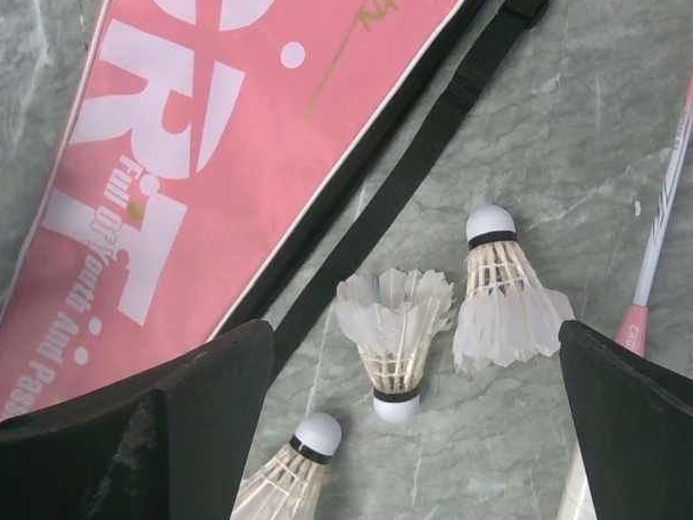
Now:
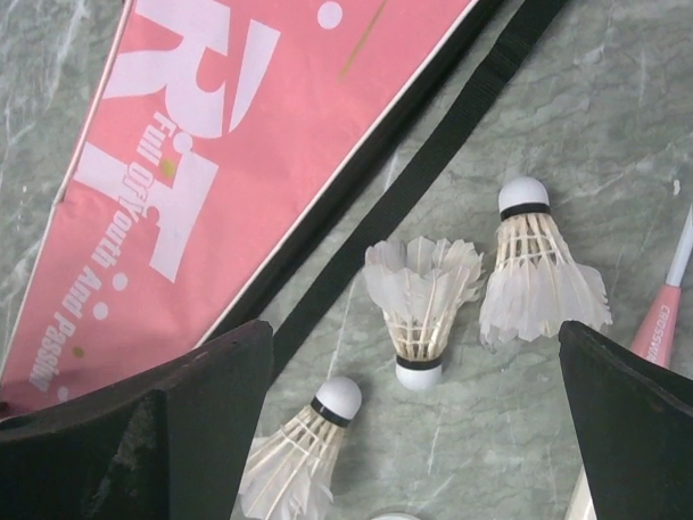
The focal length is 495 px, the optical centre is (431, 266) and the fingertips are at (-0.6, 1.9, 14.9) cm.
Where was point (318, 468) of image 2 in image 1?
[299, 508]
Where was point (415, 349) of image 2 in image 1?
[391, 382]
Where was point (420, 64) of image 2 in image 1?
[383, 99]
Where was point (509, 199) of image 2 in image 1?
[476, 228]
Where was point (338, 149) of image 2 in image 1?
[307, 185]
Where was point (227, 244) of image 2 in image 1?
[198, 283]
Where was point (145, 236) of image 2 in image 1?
[115, 279]
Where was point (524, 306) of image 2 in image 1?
[494, 334]
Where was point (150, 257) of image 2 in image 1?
[119, 301]
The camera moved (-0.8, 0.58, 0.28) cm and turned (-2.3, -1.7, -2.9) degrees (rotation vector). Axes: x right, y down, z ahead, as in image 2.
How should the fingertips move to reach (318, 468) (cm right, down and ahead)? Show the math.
Same point in image 1: (299, 508)
Lens distortion: small, but the shift is too small to rely on once the turn is undone
Depth ≈ 27.7 cm
Right of the camera = (x - centre x) * depth / focal length = (318 - 431) * 27.7 / 495 = -6.3 cm
Down from the camera = (y - centre y) * depth / focal length = (468 - 266) * 27.7 / 495 = 11.3 cm
From the fingertips = (right, down, depth) - fingertips = (-6.3, 11.3, 27.7) - (-0.6, 1.9, 14.9) = (-5.7, 9.4, 12.8) cm
Would the fingertips close on that exact spot? no
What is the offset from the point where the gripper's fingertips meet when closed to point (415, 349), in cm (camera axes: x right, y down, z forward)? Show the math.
Same point in image 1: (391, 382)
Lens distortion: small
With the camera's turn undone = (391, 382) rotated by (2.3, 1.7, 2.9) degrees = (401, 359)
Shift in x = 401 - 415 = -14 px
Pixels from centre = 401 - 431 = -30 px
Depth = (focal length * move right - pixels from centre * move ahead) / shift = (495 * (-0.8) - (-30) * 0.28) / (-14) = (-396 - (-8.4)) / (-14) = -387.6 / (-14) = 27.7 cm
Right of the camera = (x - centre x) * depth / focal length = (415 - 431) * 27.7 / 495 = -0.9 cm
Down from the camera = (y - centre y) * depth / focal length = (349 - 266) * 27.7 / 495 = 4.6 cm
From the fingertips = (right, down, depth) - fingertips = (-0.9, 4.6, 27.7) - (-0.6, 1.9, 14.9) = (-0.3, 2.7, 12.8) cm
Would the fingertips close on that exact spot? no
